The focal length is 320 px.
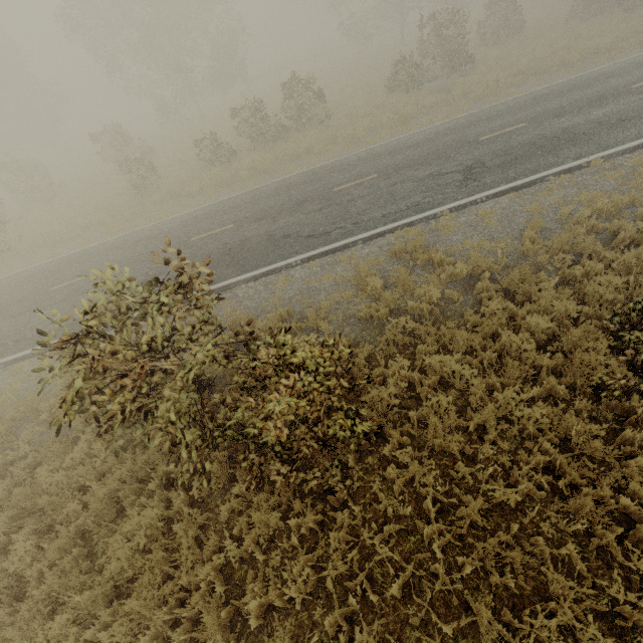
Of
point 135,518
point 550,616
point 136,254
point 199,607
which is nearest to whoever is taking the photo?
point 550,616

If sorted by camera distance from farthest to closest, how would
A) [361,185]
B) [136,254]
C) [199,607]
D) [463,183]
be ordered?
1. [136,254]
2. [361,185]
3. [463,183]
4. [199,607]

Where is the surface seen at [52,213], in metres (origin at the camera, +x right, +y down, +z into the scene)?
(-18.02, -7.24, 21.56)

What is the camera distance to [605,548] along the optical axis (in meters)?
3.94

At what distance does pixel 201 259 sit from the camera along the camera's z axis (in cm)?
1115

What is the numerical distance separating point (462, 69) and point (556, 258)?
73.3ft

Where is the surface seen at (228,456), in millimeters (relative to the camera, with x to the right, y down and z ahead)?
(-1769, 2573, 6121)

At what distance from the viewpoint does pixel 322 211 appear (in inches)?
447

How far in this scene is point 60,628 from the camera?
443cm

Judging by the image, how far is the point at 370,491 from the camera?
507cm

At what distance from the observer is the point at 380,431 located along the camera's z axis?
5.71 meters

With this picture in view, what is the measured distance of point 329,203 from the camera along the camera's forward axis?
11.6 metres

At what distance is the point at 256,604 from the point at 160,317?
3.96m

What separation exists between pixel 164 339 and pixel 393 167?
1136 cm

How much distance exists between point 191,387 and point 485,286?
20.6 feet

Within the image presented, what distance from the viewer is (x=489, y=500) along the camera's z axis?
459 centimetres

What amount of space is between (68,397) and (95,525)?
3271mm

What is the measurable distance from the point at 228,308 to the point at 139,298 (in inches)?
168

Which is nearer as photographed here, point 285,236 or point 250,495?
point 250,495

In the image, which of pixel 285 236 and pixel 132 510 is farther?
pixel 285 236

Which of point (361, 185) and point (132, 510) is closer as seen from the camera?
point (132, 510)

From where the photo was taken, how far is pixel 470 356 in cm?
631
